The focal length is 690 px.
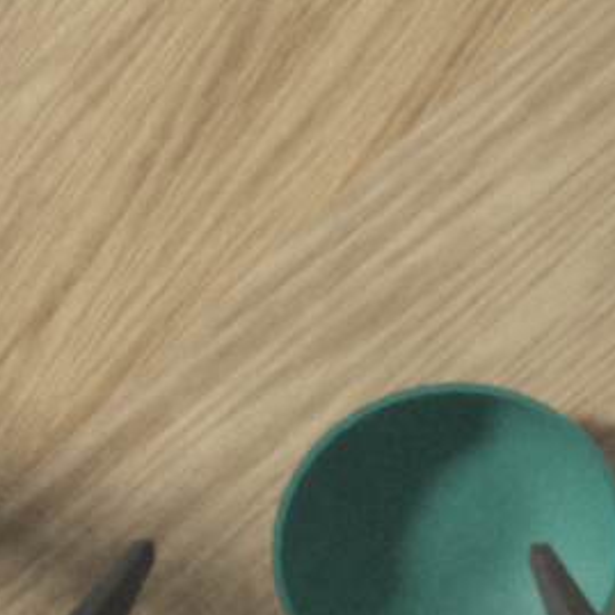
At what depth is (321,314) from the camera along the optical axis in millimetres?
230

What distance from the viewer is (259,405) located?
9.34 inches

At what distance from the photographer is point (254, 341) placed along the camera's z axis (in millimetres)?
233

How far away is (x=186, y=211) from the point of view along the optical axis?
0.228 m

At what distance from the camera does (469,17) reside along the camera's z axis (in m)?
0.211

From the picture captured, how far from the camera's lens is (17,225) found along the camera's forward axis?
232mm
